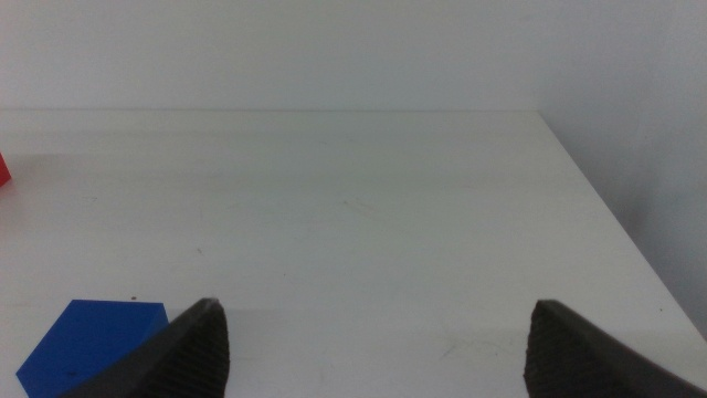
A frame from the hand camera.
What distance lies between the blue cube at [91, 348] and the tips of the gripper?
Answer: 0.181 m
